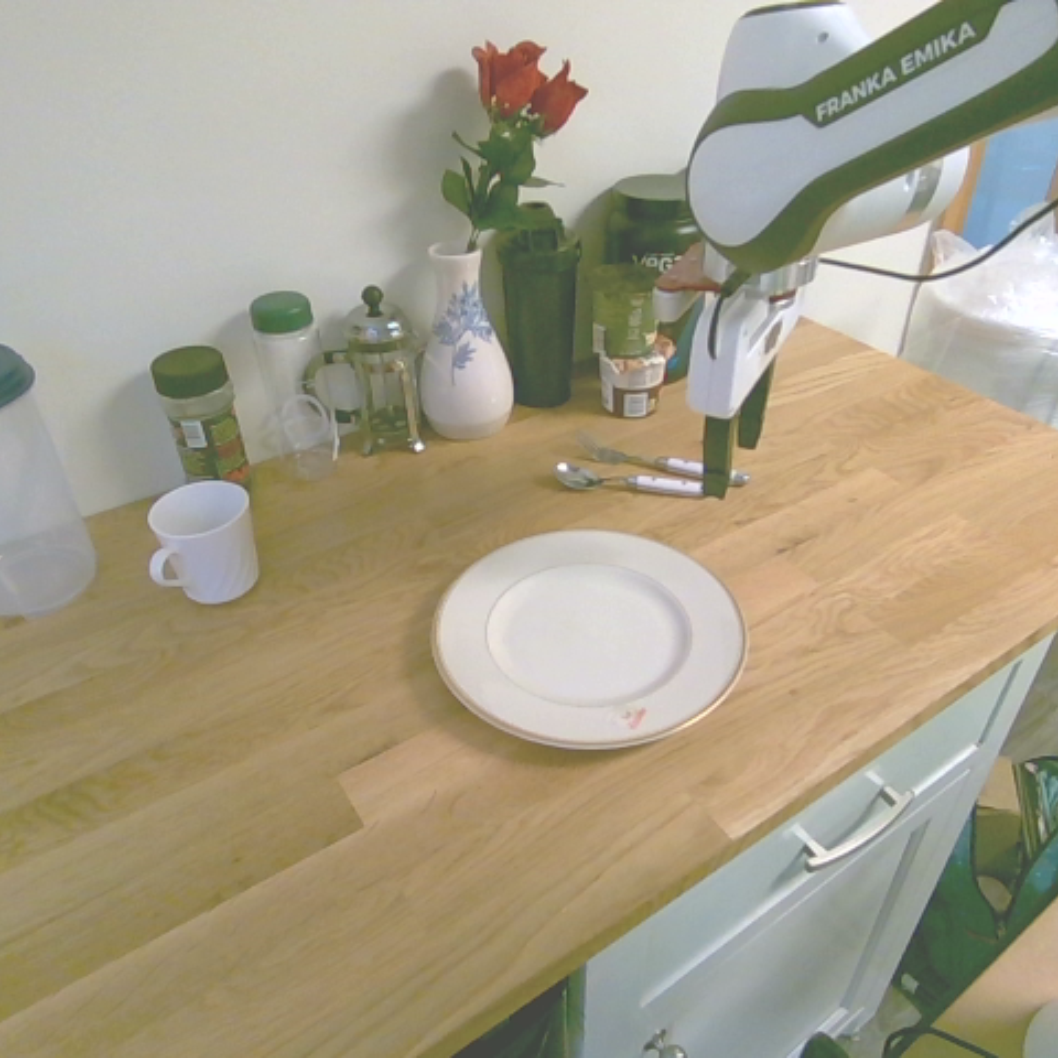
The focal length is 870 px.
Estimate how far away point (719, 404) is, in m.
0.626
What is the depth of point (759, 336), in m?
0.655
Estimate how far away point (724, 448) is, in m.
0.697
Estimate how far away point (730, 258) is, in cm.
51.5
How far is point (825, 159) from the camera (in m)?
0.441
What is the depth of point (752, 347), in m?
0.642
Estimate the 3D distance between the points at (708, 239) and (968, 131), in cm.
15.6
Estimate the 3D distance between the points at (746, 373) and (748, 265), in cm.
14.1
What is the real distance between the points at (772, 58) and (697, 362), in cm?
19.5
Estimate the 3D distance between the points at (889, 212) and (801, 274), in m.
0.118
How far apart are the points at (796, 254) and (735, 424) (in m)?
0.204
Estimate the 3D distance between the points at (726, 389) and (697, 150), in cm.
17.2
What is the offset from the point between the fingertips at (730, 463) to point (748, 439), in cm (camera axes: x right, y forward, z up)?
2.2, 2.5, 2.4
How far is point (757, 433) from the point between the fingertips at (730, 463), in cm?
4.4
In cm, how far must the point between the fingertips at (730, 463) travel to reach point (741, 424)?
4.5
